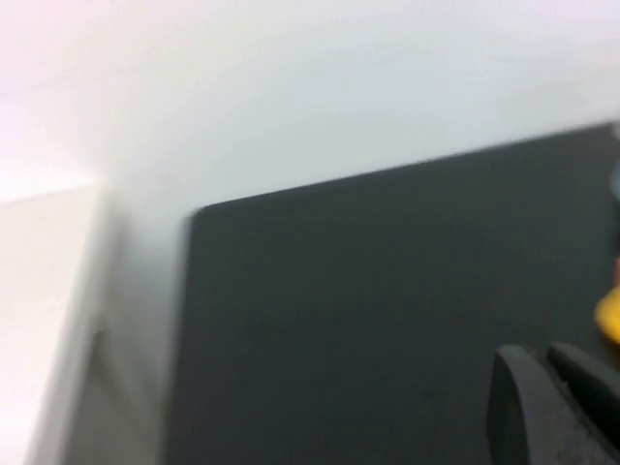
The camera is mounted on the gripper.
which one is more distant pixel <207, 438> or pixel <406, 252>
pixel <406, 252>
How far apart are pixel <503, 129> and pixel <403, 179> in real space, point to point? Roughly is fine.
148 millimeters
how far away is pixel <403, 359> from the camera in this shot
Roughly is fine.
461 millimeters
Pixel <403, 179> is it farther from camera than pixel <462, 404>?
yes
